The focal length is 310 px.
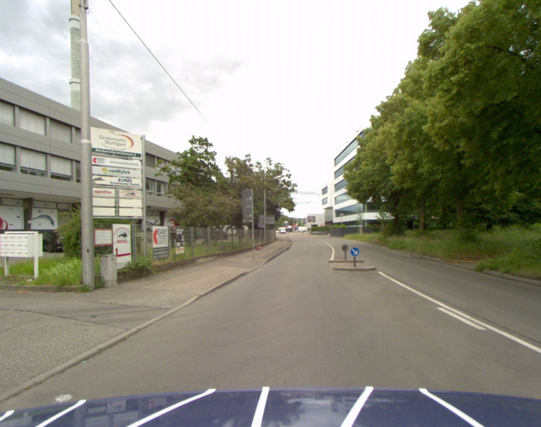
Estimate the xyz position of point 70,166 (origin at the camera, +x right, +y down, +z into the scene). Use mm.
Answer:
(-18286, -4218, 28135)

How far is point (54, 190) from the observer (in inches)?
1029

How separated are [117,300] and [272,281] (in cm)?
576

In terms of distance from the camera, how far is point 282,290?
31.6 ft

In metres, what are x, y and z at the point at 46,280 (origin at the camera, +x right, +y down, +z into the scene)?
(-5.95, 1.78, 7.94)

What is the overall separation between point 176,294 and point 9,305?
3732 millimetres

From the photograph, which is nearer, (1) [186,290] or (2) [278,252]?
(1) [186,290]

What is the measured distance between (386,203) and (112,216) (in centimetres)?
2991

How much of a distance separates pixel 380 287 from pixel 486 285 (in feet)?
12.1

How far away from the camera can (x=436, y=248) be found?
18.6 metres

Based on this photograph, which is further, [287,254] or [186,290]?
[287,254]

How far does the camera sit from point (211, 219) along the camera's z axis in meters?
19.8

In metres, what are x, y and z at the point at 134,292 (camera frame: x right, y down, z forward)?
(-3.88, 2.26, 8.57)

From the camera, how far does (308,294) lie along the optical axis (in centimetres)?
886

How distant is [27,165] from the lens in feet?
79.8

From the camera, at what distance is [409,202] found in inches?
1143

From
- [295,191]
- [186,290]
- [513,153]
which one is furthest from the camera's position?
[295,191]

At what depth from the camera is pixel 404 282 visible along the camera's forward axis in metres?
10.8

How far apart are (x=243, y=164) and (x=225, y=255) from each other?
1595 centimetres

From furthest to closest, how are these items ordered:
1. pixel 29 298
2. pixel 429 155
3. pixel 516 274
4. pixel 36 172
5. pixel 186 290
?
pixel 36 172 > pixel 429 155 > pixel 516 274 > pixel 186 290 > pixel 29 298

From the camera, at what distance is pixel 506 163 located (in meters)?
13.5

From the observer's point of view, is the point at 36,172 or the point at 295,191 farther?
the point at 295,191

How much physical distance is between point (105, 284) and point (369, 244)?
31.7m
